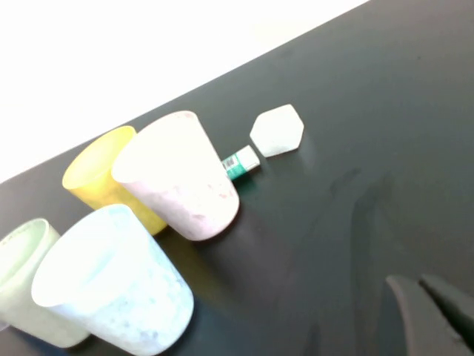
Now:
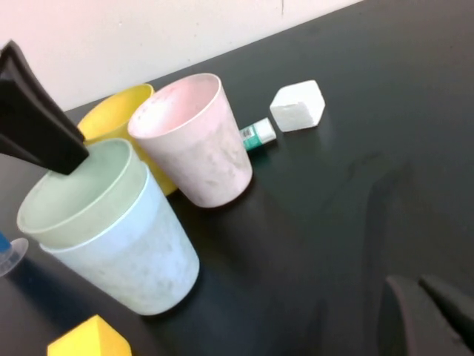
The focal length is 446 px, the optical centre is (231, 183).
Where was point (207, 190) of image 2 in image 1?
[195, 224]
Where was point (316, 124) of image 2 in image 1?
[297, 146]
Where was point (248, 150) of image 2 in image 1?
[233, 179]
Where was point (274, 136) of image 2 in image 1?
[258, 163]
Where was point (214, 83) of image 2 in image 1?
[192, 120]
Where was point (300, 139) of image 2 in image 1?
[282, 162]
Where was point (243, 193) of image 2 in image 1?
[232, 222]
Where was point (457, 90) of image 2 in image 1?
[427, 100]
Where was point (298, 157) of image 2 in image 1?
[282, 181]
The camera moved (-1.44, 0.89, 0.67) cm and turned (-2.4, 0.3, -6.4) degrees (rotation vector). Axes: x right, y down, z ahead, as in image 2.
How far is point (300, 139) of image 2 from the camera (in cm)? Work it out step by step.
Match in image 1: (282, 162)
Lens distortion: small
Without the rotation = (282, 162) rotated by (2.4, -0.3, 6.4) degrees = (283, 149)
Shift in x = 283 - 300 = -17 px
Pixels from centre = 283 - 231 = 52 px
Depth = (focal length * move right - pixels from centre * move ahead) / shift = (446 * (-1.44) - 52 * 0.67) / (-17) = (-642.24 - 34.84) / (-17) = -677.08 / (-17) = 39.8 cm
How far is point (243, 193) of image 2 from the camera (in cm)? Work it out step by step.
Match in image 1: (232, 222)
Lens distortion: small
Without the rotation = (232, 222) rotated by (2.4, -0.3, 6.4) degrees = (226, 203)
Shift in x = 226 - 243 = -17 px
Pixels from centre = 226 - 231 = -5 px
Depth = (focal length * move right - pixels from centre * move ahead) / shift = (446 * (-1.44) - (-5) * 0.67) / (-17) = (-642.24 - (-3.35)) / (-17) = -638.89 / (-17) = 37.6 cm
